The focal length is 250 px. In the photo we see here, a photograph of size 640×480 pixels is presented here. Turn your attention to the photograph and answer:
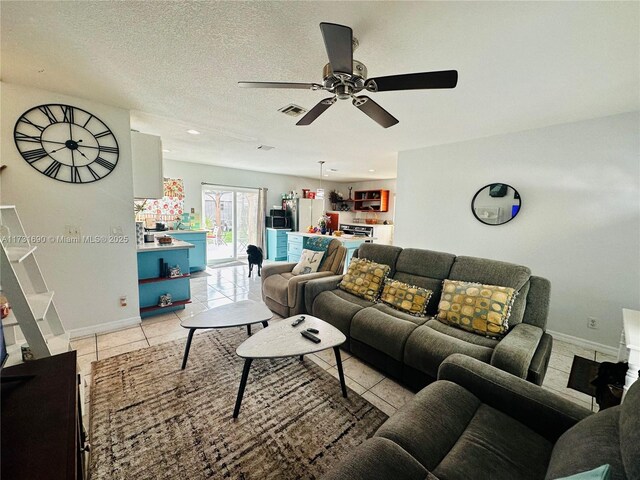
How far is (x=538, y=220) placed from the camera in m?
3.06

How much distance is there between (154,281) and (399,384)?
314 centimetres

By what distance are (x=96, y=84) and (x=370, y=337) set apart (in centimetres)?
329

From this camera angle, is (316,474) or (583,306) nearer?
(316,474)

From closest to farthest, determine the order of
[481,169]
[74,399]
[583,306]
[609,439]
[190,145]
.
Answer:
[609,439] < [74,399] < [583,306] < [481,169] < [190,145]

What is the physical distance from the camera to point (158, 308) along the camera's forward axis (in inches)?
129

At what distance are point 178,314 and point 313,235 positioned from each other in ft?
9.28

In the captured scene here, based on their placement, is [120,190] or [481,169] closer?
[120,190]

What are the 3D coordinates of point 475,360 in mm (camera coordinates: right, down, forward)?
(908, 703, 1455)

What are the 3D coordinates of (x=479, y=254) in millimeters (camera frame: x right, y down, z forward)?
(2247, 204, 3512)

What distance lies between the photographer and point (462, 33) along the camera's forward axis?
58.7 inches

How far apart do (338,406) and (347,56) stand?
225cm

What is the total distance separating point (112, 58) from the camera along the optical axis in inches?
71.8

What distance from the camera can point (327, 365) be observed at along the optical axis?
232cm

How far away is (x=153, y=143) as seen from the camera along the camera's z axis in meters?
3.17

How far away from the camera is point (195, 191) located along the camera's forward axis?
19.3ft

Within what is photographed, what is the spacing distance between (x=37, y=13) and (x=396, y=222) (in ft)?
14.3

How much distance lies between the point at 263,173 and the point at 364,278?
17.2 ft

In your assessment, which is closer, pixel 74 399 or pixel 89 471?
pixel 74 399

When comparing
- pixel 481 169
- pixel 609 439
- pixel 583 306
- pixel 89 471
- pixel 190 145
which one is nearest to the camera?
pixel 609 439

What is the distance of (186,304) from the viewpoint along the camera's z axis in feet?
12.1

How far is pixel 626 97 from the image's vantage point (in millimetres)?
2207

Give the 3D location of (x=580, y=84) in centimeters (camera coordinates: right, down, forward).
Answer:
(210, -125, 201)
